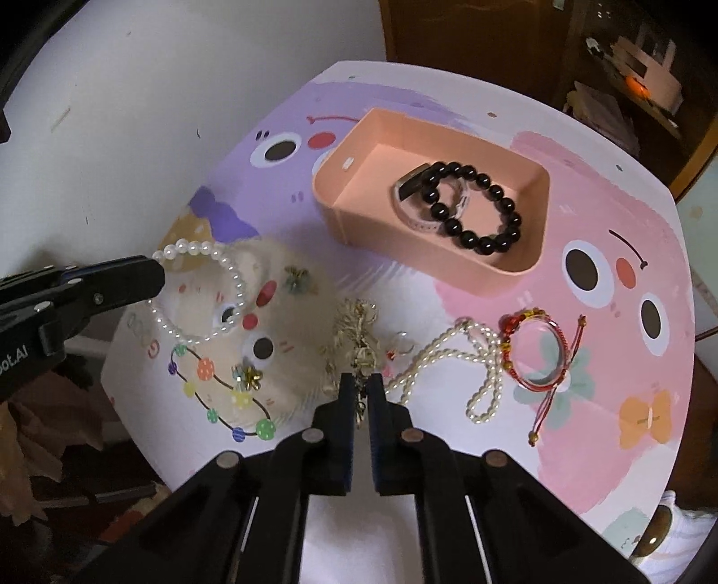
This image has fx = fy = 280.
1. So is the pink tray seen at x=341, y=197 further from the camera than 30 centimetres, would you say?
no
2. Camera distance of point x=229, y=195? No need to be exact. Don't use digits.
twenty-seven centimetres
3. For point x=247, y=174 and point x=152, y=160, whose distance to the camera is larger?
point x=152, y=160
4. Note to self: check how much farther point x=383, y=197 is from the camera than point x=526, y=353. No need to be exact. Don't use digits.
six centimetres
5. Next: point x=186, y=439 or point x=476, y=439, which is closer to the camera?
point x=476, y=439
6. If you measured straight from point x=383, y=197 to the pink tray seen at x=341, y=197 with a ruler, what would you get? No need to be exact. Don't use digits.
four centimetres
